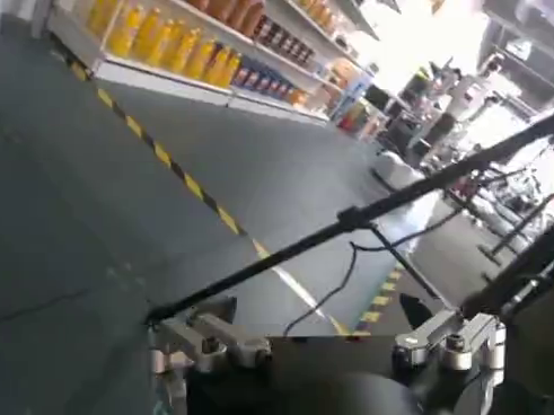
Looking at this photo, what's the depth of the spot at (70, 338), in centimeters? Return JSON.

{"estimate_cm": 66.2}

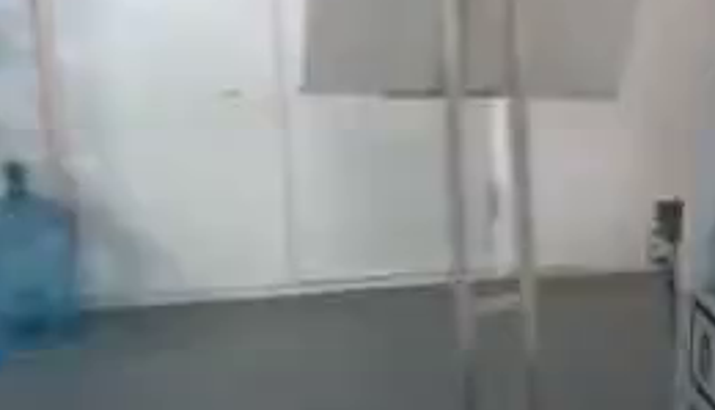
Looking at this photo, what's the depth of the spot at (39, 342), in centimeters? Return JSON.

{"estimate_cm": 279.5}

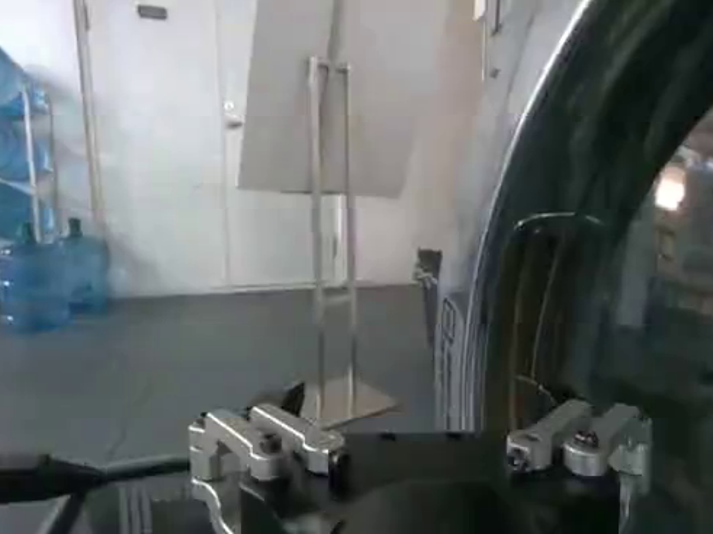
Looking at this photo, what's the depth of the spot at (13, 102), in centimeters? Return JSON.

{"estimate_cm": 237.5}

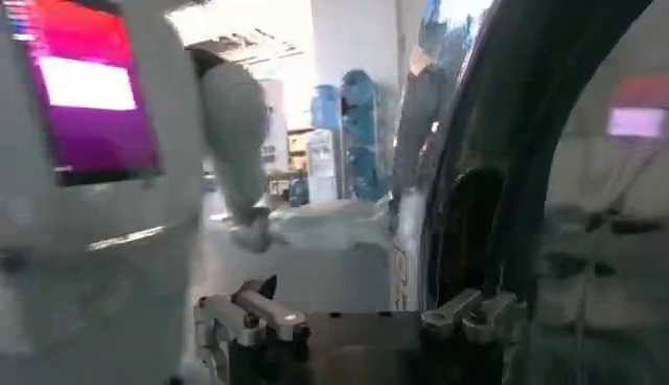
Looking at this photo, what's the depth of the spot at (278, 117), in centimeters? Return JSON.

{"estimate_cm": 341.9}

